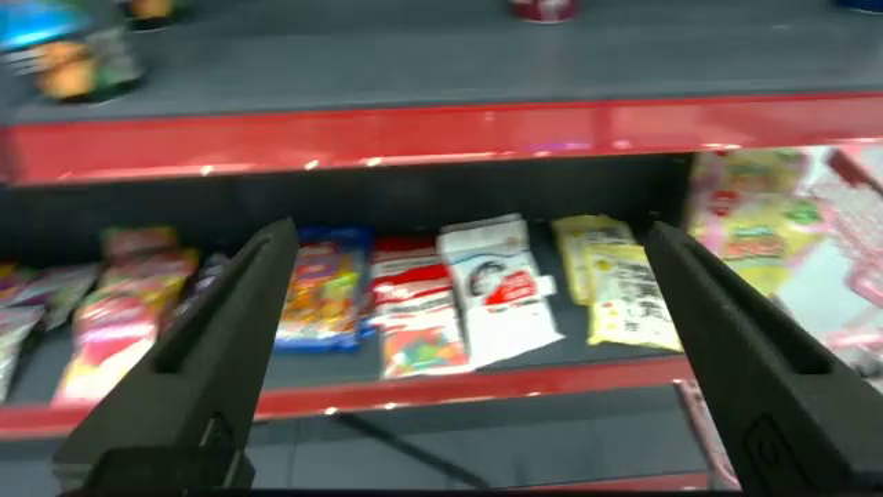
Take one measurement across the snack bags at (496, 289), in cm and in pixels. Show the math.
Actual size ~ 14.6 cm
Endpoints: (461, 298), (550, 277)
Apparent size = sqrt((550 - 461)**2 + (298 - 277)**2) = 91 px
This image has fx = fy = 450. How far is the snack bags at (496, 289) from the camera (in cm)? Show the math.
Distance from the camera = focal length * actual size / apparent size = 450 * 14.6 / 91 = 72.2 cm
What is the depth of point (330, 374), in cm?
61.7
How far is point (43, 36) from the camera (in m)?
0.291
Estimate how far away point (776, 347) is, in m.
0.082
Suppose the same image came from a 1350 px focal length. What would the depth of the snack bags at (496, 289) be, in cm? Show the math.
Distance from the camera = focal length * actual size / apparent size = 1350 * 14.6 / 91 = 216.6 cm
